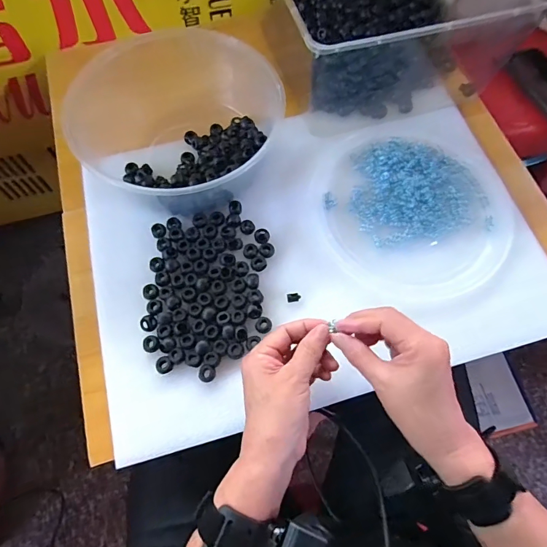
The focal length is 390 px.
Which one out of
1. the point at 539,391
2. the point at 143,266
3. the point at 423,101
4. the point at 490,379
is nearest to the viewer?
the point at 143,266

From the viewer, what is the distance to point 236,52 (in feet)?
1.550

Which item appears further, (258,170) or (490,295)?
(258,170)

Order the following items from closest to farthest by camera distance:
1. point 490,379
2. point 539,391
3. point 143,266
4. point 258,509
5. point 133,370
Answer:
point 258,509, point 133,370, point 143,266, point 490,379, point 539,391

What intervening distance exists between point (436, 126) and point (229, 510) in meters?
0.537

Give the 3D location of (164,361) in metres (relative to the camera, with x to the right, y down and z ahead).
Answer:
(-0.118, 0.096, 0.418)

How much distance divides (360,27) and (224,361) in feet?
1.708

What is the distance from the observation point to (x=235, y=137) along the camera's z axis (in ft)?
1.719

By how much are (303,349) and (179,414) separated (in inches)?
6.31

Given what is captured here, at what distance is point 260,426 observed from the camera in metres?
0.315

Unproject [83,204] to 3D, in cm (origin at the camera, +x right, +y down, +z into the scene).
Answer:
(-24.6, -8.9, 50.2)

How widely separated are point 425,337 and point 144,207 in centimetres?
36.0

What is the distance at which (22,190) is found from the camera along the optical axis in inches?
40.08

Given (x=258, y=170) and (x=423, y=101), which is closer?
(x=258, y=170)

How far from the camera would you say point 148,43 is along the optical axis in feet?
1.479

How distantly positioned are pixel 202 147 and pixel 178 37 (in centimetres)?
12.9

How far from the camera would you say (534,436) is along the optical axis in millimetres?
847

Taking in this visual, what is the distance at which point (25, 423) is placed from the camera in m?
0.936

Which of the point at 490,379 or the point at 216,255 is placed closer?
the point at 216,255

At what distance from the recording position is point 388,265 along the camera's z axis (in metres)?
0.469

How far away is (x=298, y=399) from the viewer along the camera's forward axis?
0.325m

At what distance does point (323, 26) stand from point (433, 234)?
1.165ft

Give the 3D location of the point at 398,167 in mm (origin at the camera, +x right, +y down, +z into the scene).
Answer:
(163, -138, 506)
